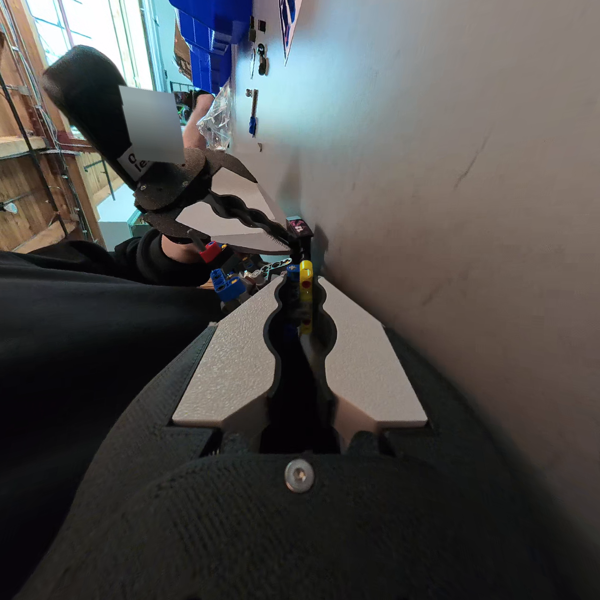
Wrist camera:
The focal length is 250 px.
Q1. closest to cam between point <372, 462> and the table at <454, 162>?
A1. Point <372, 462>

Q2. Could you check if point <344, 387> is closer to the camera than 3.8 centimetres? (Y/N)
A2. N

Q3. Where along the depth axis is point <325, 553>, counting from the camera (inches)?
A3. 1.6 inches

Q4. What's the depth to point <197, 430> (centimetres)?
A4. 6.1 centimetres

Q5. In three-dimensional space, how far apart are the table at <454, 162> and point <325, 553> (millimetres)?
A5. 98 millimetres

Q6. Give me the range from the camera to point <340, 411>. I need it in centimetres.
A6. 6.9 centimetres

